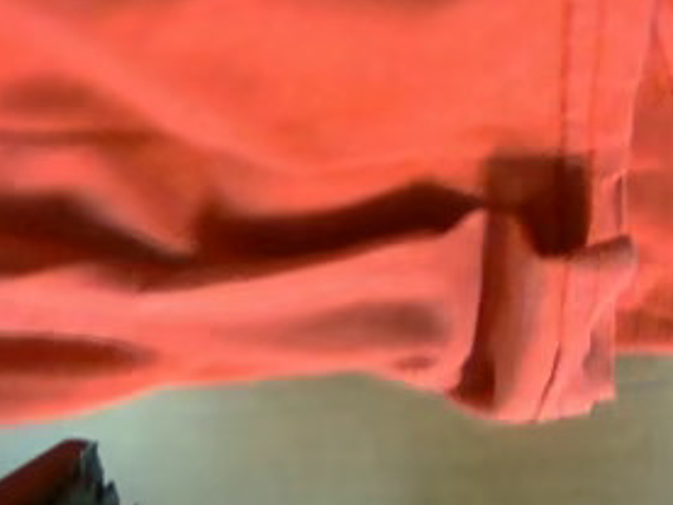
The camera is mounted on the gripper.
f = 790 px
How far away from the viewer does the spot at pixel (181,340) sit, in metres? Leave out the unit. 0.218
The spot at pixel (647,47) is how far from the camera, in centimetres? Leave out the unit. 13.8
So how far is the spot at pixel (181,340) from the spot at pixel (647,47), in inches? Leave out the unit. 5.5
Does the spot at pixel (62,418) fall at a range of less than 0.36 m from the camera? yep
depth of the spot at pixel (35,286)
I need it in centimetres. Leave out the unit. 21.3
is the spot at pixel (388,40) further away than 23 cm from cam nope
